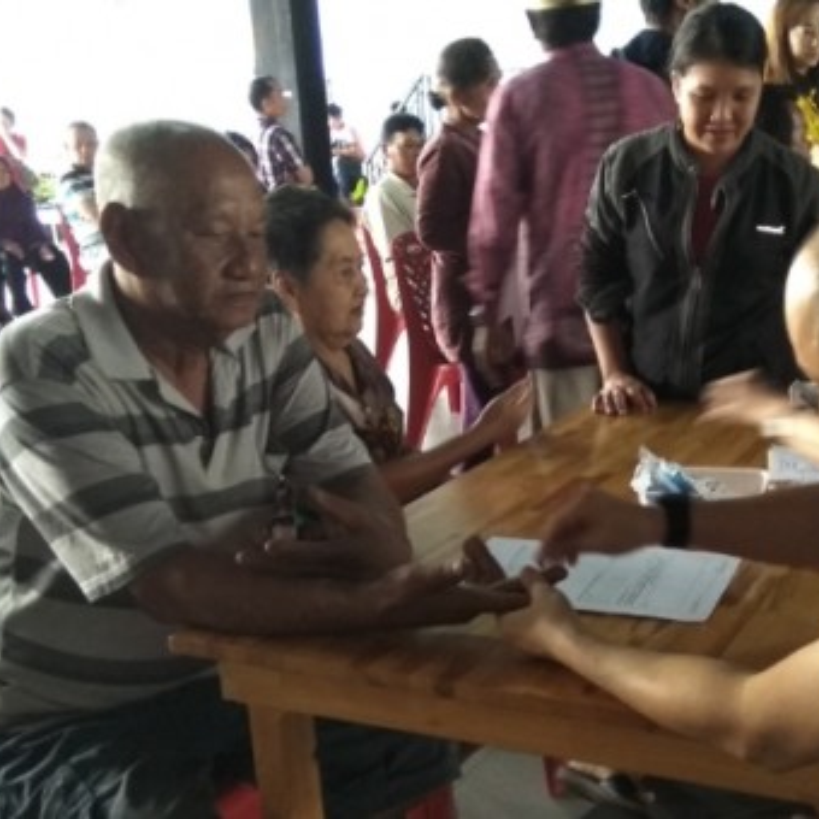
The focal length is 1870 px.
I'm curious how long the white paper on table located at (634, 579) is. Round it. 28cm
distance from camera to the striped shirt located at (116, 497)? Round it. 225cm
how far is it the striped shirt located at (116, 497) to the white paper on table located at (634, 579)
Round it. 64cm
